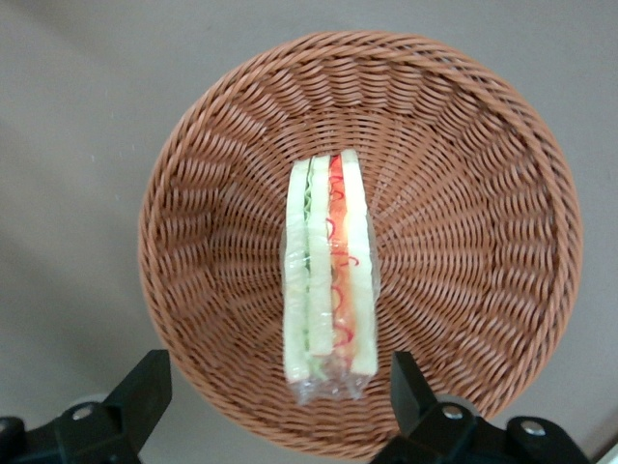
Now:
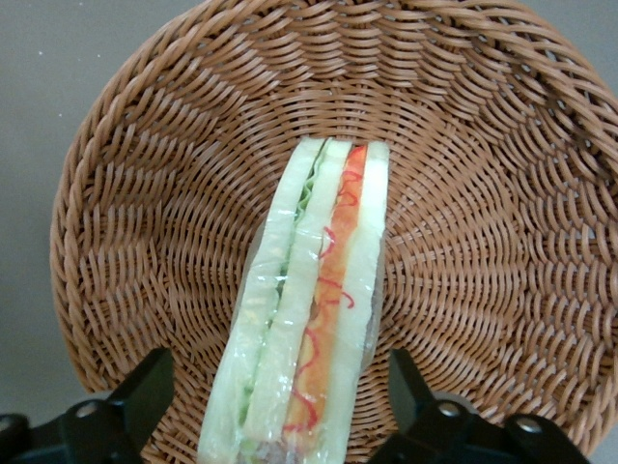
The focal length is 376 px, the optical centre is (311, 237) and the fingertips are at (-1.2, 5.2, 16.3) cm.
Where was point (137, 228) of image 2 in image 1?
[195, 261]
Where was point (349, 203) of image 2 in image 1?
[338, 198]
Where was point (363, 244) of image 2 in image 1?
[355, 222]
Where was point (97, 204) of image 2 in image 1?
[166, 251]
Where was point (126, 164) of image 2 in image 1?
[178, 217]
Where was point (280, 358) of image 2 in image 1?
[320, 306]
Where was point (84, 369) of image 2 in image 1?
[190, 372]
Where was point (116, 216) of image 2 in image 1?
[180, 256]
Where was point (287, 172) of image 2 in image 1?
[290, 189]
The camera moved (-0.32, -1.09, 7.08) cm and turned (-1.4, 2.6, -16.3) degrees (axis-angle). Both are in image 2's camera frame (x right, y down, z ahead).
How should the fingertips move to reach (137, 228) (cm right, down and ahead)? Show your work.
Same point in image 1: (195, 261)
Lens distortion: small
With the camera's turn undone = (195, 261) rotated by (1.4, -2.6, 16.3) degrees = (175, 216)
Shift in x = 175 - 137 = 38 px
Pixels from centre = 175 - 311 = -136 px
Depth = (focal length · move right - pixels from centre · move ahead) / shift = (376 · (-0.32) - (-136) · 7.08) / 38 = (-120.32 - (-962.88)) / 38 = 842.56 / 38 = 22.2 cm
Right of the camera = (x - centre x) · depth / focal length = (137 - 311) · 22.2 / 376 = -10.3 cm
Down from the camera = (y - centre y) · depth / focal length = (228 - 237) · 22.2 / 376 = -0.5 cm
From the fingertips = (right, down, depth) - fingertips = (-10.3, -0.5, 22.2) - (-1.2, 5.2, 16.3) = (-9.1, -5.7, 5.9) cm
Would closing now pinch that exact spot? no
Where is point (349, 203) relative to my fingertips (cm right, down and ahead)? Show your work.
Same point in image 1: (338, 198)
Lens distortion: small
With the camera's turn undone = (338, 198) rotated by (1.4, -2.6, 16.3) degrees = (332, 196)
Shift in x = 332 - 349 = -17 px
Pixels from centre = 332 - 311 = 21 px
Depth = (focal length · move right - pixels from centre · move ahead) / shift = (376 · (-0.32) - 21 · 7.08) / (-17) = (-120.32 - 148.68) / (-17) = -269 / (-17) = 15.8 cm
Right of the camera = (x - centre x) · depth / focal length = (349 - 311) · 15.8 / 376 = 1.6 cm
Down from the camera = (y - centre y) · depth / focal length = (203 - 237) · 15.8 / 376 = -1.4 cm
From the fingertips = (right, down, depth) - fingertips = (1.6, -1.4, 15.8) - (-1.2, 5.2, 16.3) = (2.8, -6.6, -0.5) cm
Would closing now pinch that exact spot? no
